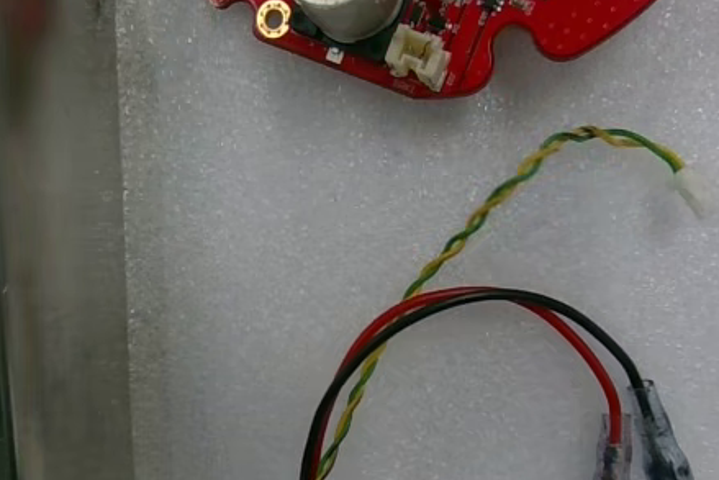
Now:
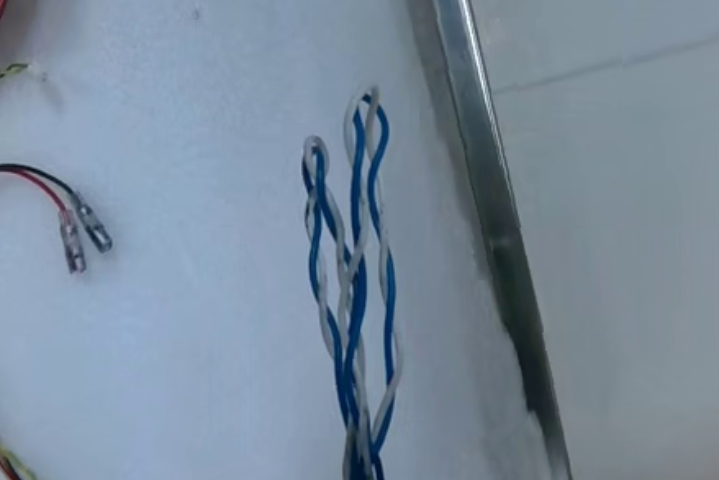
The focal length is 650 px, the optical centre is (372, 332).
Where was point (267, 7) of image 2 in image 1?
out of view
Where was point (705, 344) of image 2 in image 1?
out of view
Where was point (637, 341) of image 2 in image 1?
out of view
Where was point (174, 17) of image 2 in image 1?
out of view
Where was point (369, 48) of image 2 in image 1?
out of view
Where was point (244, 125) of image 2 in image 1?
out of view
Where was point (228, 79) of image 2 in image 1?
out of view
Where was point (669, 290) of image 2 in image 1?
out of view
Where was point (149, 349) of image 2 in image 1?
out of view
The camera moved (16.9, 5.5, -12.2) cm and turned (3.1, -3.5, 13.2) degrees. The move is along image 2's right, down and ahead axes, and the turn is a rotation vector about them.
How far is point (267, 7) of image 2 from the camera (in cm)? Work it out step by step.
Same point in image 1: out of view, so can't triangulate
Estimated depth ≈ 22.7 cm
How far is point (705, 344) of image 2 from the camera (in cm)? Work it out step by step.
Same point in image 1: out of view, so can't triangulate
Estimated depth ≈ 23.3 cm
